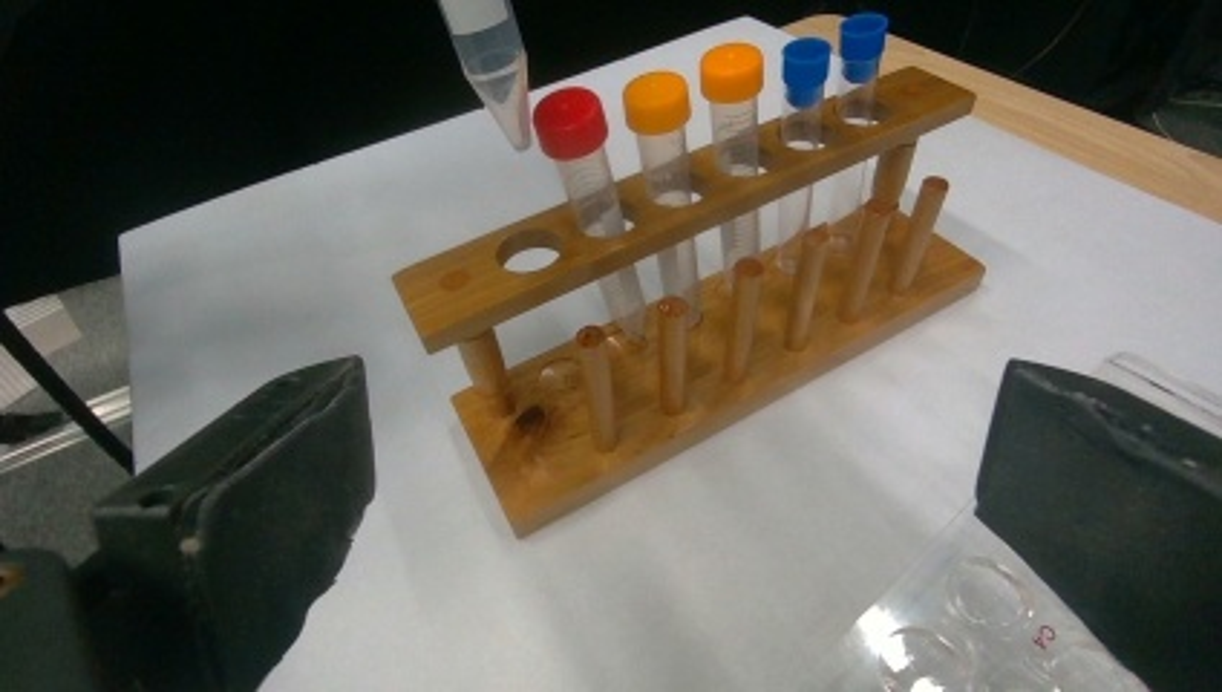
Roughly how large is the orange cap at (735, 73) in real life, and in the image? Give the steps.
Physical size ~ 1.9 cm
Edges: (701, 73), (762, 73)
Size in pixels = 762 - 701 = 61 px
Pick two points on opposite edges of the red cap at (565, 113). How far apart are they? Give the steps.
Physical size ~ 2.0 cm
Edges: (558, 90), (580, 156)
Size in pixels = sqrt((580 - 558)**2 + (156 - 90)**2) = 70 px
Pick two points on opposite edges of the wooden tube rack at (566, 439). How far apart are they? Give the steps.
Physical size ~ 22.5 cm
Edges: (456, 405), (902, 189)
Size in pixels = sqrt((902 - 456)**2 + (405 - 189)**2) = 496 px
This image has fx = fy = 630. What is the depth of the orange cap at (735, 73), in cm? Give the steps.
Distance = focal length * physical size / size in pixels = 630 * 1.9 / 61 = 19.6 cm
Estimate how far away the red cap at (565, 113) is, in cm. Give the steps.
Distance = focal length * physical size / size in pixels = 630 * 2.0 / 70 = 18.0 cm
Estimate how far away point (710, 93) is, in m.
0.21
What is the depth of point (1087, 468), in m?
0.07
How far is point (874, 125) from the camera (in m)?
0.24
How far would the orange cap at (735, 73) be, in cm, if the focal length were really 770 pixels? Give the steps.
Distance = focal length * physical size / size in pixels = 770 * 1.9 / 61 = 24.0 cm
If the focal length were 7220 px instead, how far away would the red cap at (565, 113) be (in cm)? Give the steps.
Distance = focal length * physical size / size in pixels = 7220 * 2.0 / 70 = 206.3 cm
